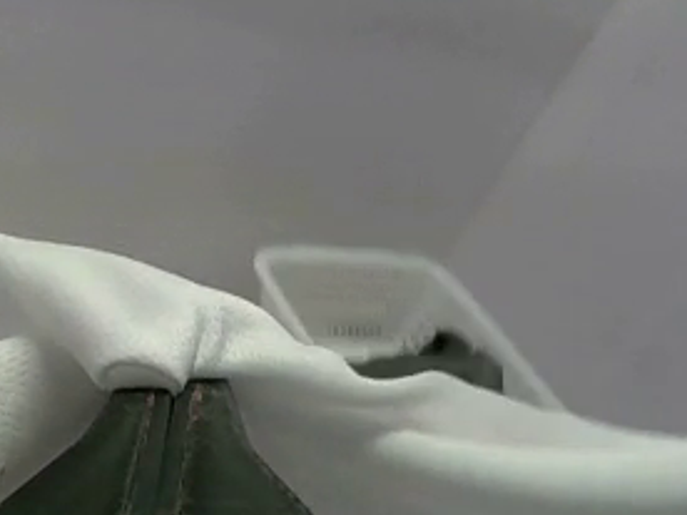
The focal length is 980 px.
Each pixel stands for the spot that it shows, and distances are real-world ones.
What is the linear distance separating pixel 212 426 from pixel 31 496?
2.7cm

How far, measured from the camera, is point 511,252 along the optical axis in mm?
1124

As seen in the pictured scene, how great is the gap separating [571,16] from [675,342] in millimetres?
336

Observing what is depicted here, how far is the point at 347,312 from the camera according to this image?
1.050 meters

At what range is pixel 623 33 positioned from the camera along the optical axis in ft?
3.385

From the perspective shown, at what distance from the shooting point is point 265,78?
33.83 inches

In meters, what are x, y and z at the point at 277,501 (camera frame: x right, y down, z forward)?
(-0.006, 0.023, 0.091)

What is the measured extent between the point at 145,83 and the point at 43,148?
10.0 cm

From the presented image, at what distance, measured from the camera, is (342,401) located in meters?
0.143

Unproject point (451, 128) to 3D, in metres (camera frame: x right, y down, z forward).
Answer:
(0.109, -0.133, 1.033)

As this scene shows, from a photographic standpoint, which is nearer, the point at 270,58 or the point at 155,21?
the point at 155,21

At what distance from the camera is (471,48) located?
0.971m

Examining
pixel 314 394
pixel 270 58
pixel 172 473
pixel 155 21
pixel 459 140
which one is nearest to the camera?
pixel 172 473

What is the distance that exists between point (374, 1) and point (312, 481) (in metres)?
0.766

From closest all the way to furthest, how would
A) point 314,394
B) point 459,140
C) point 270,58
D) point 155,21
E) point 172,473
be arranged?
point 172,473, point 314,394, point 155,21, point 270,58, point 459,140

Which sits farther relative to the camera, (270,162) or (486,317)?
(486,317)

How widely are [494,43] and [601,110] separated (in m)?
0.146

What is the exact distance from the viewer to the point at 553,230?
1.083m

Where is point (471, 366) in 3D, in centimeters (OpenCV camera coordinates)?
(11.3, 9.9, 90.2)

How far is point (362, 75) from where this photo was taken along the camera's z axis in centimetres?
92.0

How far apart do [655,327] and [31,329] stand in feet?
2.994

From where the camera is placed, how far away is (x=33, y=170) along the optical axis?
795mm

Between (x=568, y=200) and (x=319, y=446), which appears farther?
(x=568, y=200)
